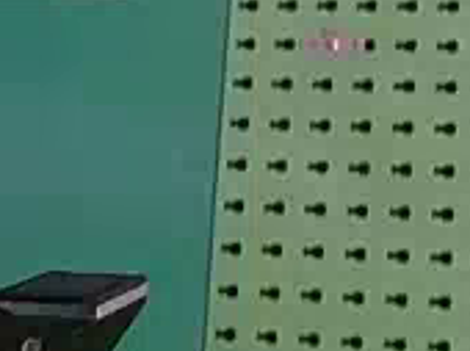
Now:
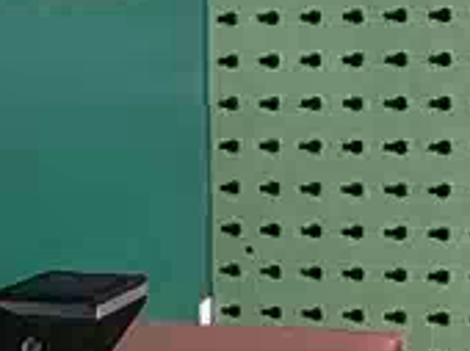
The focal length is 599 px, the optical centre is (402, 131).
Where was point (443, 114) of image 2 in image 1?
[445, 267]
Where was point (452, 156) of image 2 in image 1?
[452, 311]
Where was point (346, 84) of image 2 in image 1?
[350, 234]
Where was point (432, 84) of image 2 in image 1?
[435, 238]
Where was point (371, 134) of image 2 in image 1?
[373, 285]
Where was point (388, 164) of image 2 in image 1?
[388, 318]
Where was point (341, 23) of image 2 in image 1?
[348, 175]
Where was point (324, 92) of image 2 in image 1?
[328, 241]
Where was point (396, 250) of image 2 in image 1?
out of view
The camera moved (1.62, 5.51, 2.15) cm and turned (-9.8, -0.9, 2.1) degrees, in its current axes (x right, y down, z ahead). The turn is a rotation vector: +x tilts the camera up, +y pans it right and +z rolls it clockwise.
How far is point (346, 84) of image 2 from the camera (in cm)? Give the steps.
Same point in image 1: (350, 234)
Lens distortion: small
With the camera's turn undone = (350, 234) rotated by (9.8, 0.9, -2.1) degrees = (362, 132)
Shift in y = 132 − 84 = 48 px
Pixels from centre = 132 − 131 = 1 px
Depth = (focal length × move down − pixels from centre × move ahead) ÷ shift = (599 × 5.51 − 1 × 2.15) ÷ 48 = (3300.49 − 2.15) ÷ 48 = 3298.34 ÷ 48 = 68.7 cm
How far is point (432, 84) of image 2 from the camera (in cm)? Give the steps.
Same point in image 1: (435, 238)
Lens distortion: small
With the camera's turn undone = (435, 238) rotated by (9.8, 0.9, -2.1) degrees = (446, 133)
Shift in y = 133 − 84 = 49 px
Pixels from centre = 133 − 131 = 2 px
Depth = (focal length × move down − pixels from centre × move ahead) ÷ shift = (599 × 5.51 − 2 × 2.15) ÷ 49 = (3300.49 − 4.3) ÷ 49 = 3296.19 ÷ 49 = 67.3 cm
